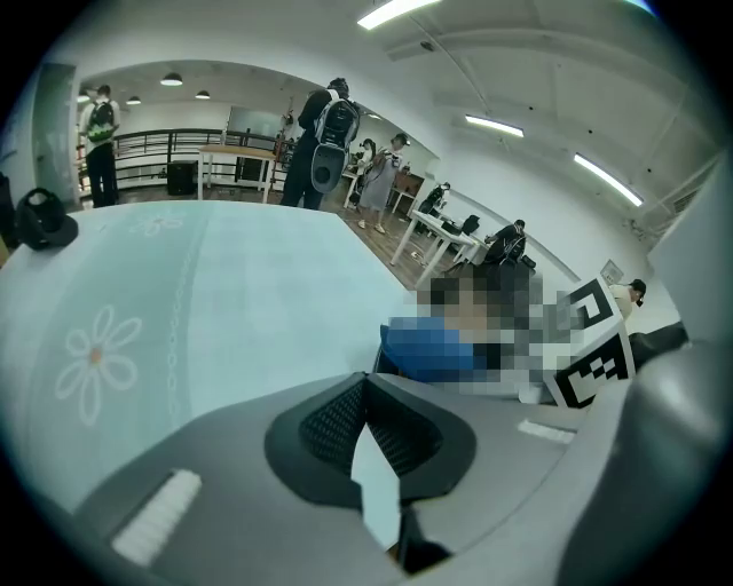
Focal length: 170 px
Comparing how far the cloth @ (431, 350) and the spot at pixel (246, 255) are from the camera, the nearer is the cloth @ (431, 350).
The spot at pixel (463, 189) and the spot at pixel (252, 285) differ in depth, and the closer of them is the spot at pixel (252, 285).
In this image, the depth of the spot at pixel (489, 174) is roughly 3194 millimetres.
